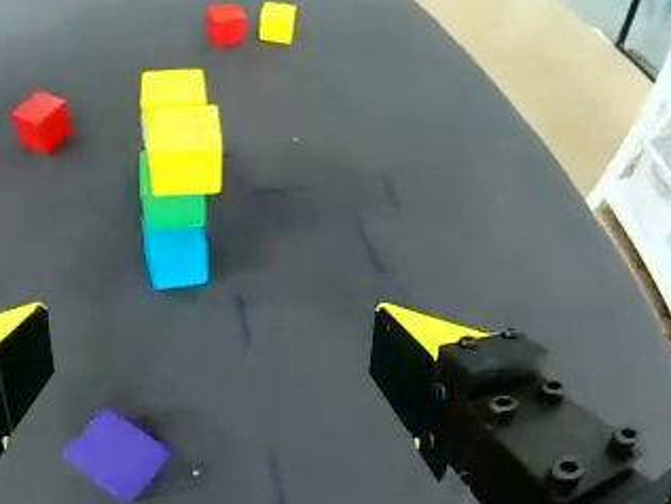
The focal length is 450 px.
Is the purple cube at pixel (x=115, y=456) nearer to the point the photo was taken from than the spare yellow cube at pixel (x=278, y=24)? Yes
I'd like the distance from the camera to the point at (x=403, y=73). 405 mm
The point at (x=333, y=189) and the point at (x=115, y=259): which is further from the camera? The point at (x=333, y=189)
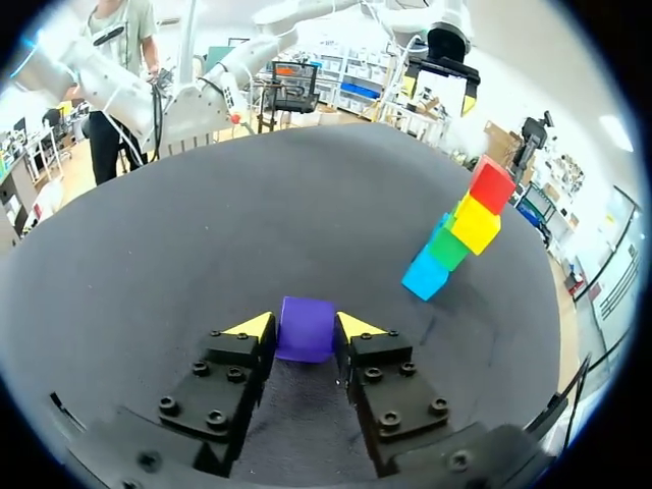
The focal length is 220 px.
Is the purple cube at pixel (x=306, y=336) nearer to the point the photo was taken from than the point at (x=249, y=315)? Yes
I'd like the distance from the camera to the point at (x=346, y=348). 76 mm
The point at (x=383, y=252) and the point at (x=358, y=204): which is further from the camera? The point at (x=358, y=204)
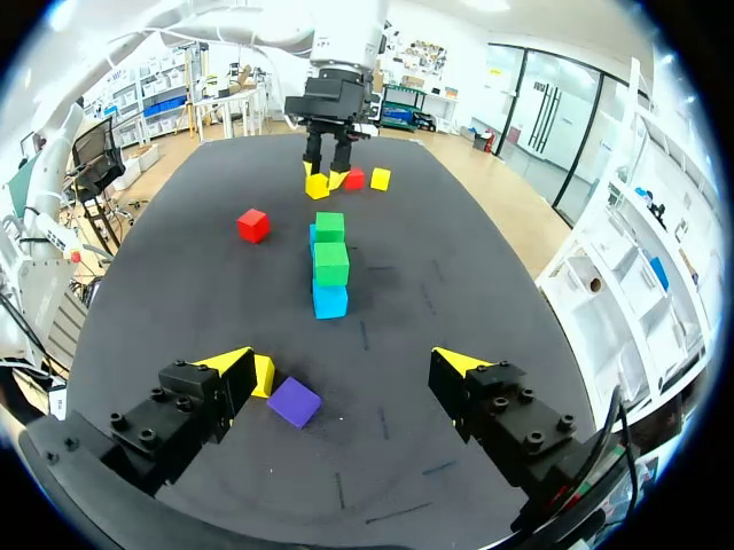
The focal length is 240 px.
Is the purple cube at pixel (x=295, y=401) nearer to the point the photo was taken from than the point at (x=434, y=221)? Yes
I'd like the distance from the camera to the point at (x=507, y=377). 62 mm
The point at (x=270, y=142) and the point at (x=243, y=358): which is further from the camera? The point at (x=270, y=142)
